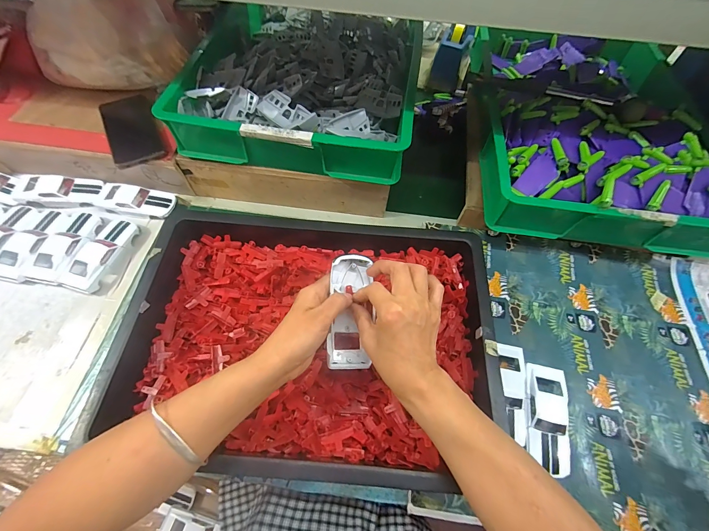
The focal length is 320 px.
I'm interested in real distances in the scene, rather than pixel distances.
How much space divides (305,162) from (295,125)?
0.058 m

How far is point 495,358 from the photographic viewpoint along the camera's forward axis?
1.220 ft

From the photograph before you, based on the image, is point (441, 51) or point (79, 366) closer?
point (79, 366)

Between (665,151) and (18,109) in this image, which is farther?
(18,109)

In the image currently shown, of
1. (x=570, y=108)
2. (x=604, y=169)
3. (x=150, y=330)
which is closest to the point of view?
(x=150, y=330)

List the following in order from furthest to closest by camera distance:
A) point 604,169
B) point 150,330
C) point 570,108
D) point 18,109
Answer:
1. point 18,109
2. point 570,108
3. point 604,169
4. point 150,330

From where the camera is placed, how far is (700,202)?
1.406ft

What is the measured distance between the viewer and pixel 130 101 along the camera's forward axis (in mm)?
571

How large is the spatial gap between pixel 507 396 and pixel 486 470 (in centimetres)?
17.1

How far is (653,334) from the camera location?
0.490 metres

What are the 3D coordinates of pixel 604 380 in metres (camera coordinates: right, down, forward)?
(0.358, 0.165, 0.454)

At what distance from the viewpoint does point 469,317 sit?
1.420ft

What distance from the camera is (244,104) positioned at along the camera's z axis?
47.4 cm

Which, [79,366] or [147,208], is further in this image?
[147,208]

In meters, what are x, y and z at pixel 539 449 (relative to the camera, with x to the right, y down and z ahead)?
(0.228, 0.227, 0.391)

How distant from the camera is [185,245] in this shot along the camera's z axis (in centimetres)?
47.5

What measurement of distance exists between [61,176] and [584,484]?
3.027 ft

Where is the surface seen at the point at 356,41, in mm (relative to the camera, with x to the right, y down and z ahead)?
(4, -455, 645)

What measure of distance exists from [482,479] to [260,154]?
0.490 m

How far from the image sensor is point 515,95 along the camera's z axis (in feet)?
2.020

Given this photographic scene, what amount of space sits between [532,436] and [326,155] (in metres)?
0.465

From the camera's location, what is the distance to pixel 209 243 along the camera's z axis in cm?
48.8

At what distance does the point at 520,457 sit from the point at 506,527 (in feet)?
0.181
